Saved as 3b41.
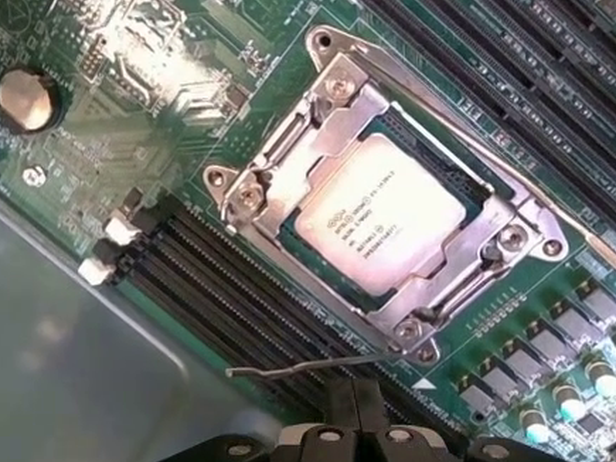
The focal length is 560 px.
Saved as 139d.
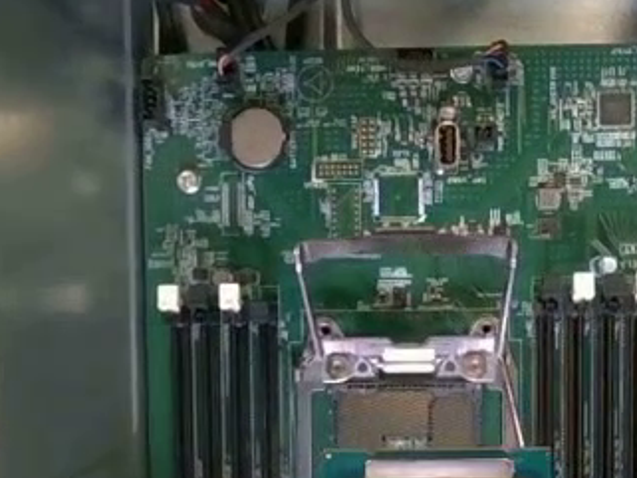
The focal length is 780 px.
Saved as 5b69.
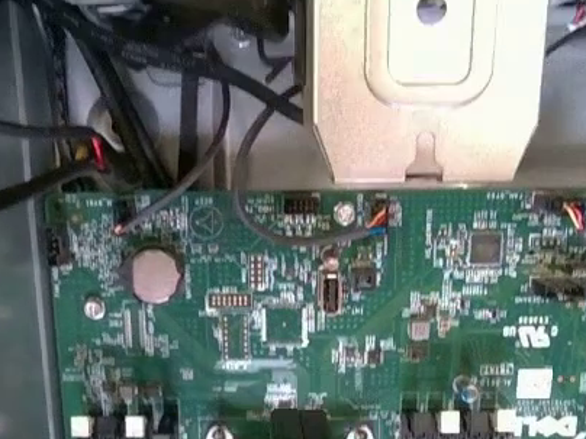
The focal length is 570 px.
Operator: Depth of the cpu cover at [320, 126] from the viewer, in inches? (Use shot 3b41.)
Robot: 6.6
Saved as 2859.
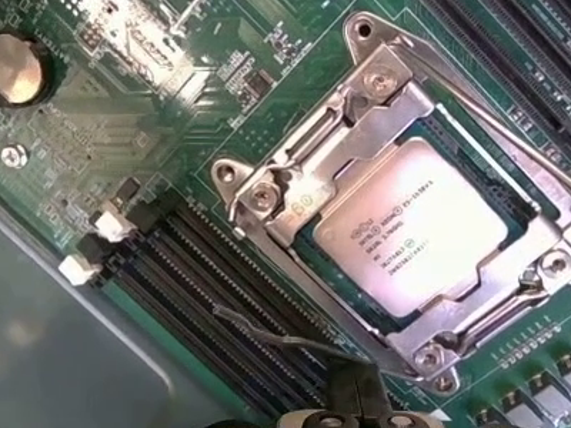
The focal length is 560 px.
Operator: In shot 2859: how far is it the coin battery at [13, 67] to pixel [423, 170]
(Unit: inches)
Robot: 4.7
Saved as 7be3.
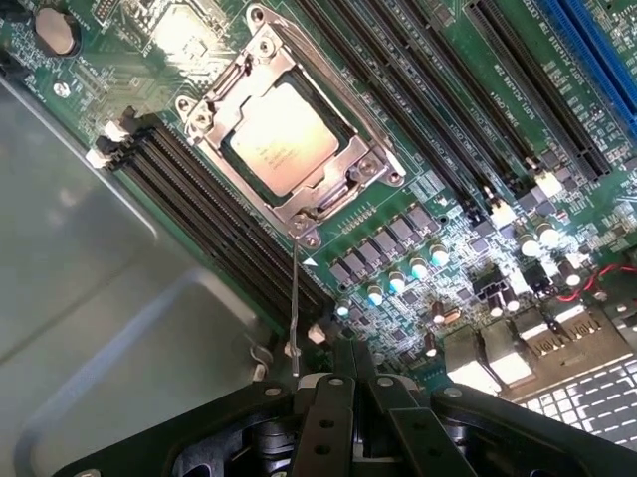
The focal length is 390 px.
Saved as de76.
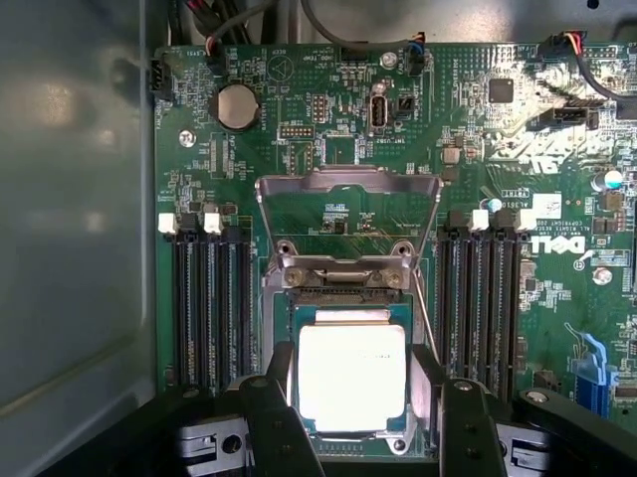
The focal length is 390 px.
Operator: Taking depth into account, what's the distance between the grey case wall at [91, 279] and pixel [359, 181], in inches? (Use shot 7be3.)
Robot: 5.2
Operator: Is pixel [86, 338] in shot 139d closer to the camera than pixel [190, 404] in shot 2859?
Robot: no
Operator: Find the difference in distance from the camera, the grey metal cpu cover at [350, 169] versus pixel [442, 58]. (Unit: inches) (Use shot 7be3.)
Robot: 1.1
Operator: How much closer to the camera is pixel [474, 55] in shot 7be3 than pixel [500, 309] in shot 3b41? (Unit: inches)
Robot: 1.0
